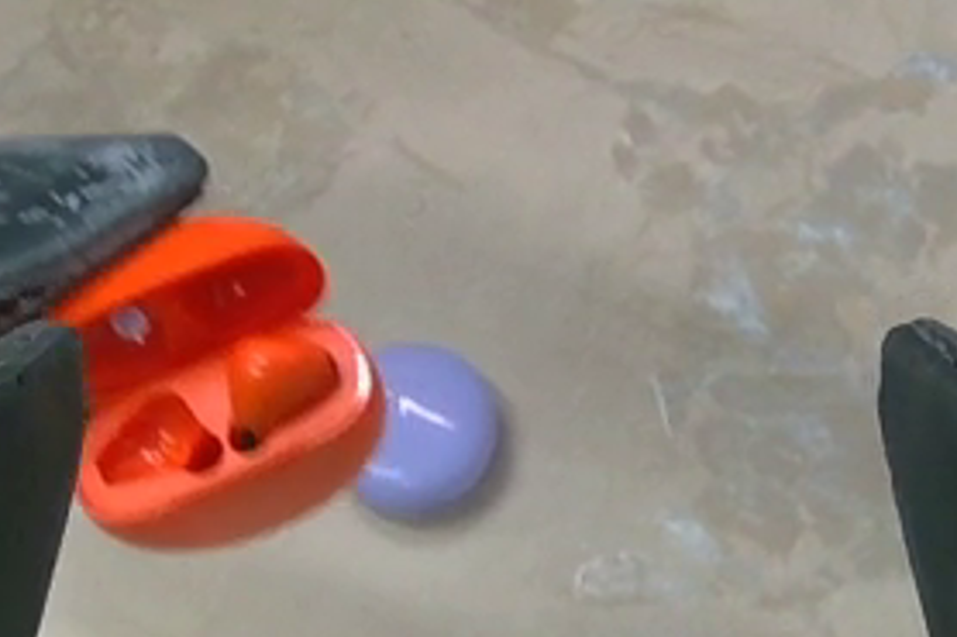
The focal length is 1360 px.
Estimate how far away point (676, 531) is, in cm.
37.0
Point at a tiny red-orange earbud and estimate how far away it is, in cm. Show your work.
Location: (280, 377)
Edge pixels: (228, 392), (335, 392)
Size in pixels = 335 - 228 = 107 px
Actual size: about 1.6 cm
Distance from the camera = focal length * actual size / size in pixels = 1360 * 1.6 / 107 = 20.3 cm
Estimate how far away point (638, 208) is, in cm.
42.3
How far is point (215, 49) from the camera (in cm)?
48.7
